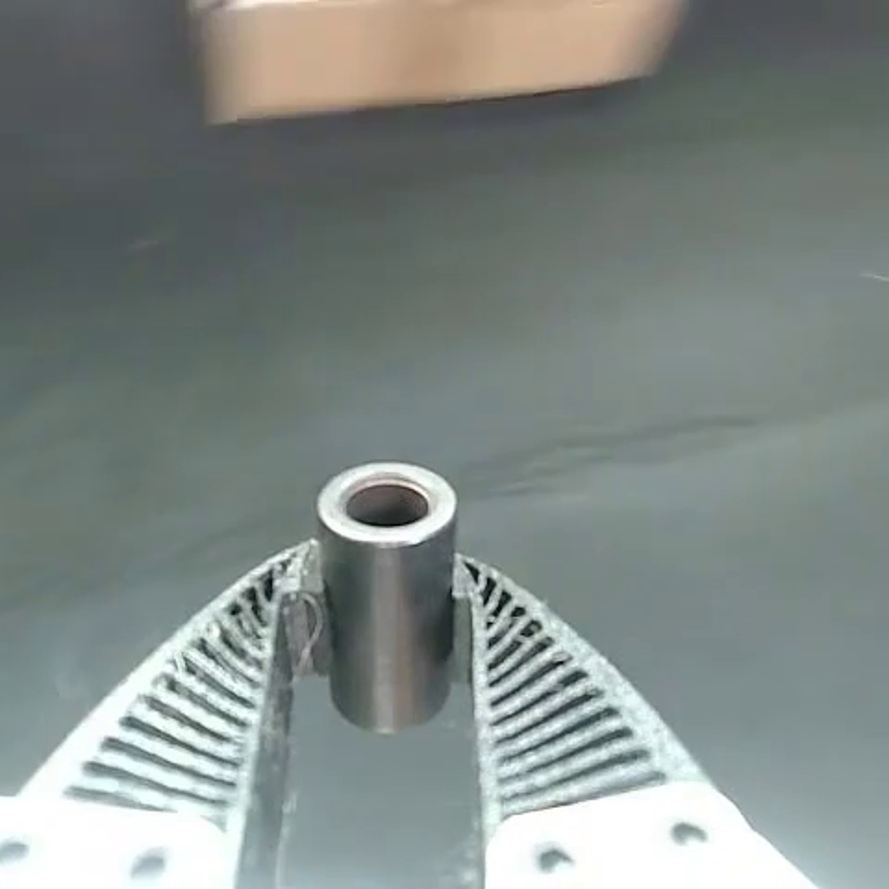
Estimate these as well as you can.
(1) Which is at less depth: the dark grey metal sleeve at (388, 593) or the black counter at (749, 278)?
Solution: the dark grey metal sleeve
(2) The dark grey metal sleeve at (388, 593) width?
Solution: 1.9 cm
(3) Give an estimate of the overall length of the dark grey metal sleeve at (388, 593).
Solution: 4.3 cm
